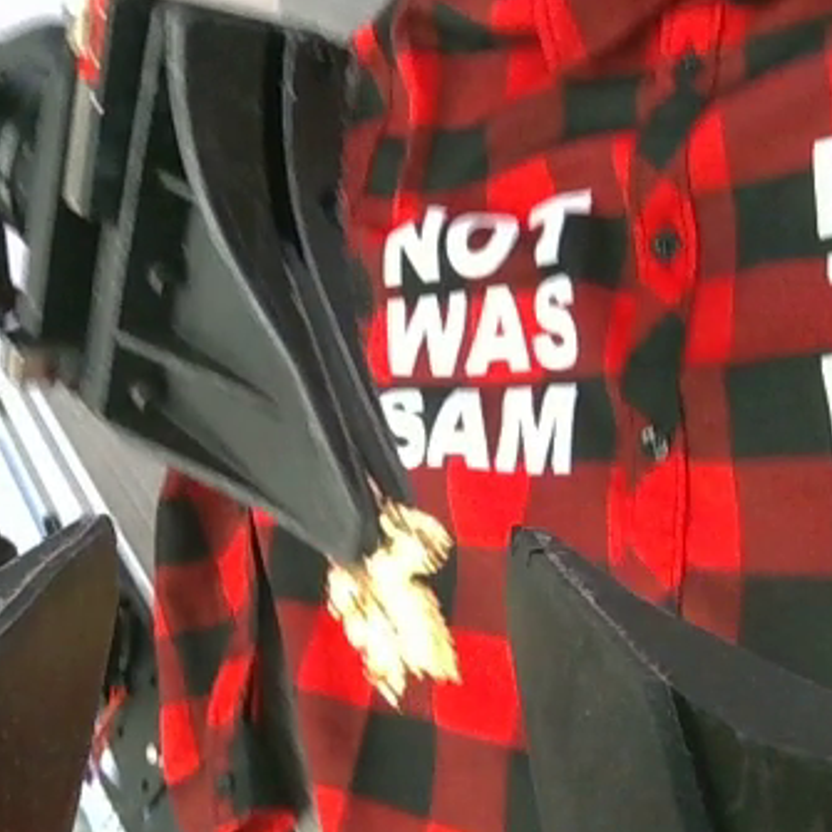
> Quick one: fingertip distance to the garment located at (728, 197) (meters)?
approx. 0.29m
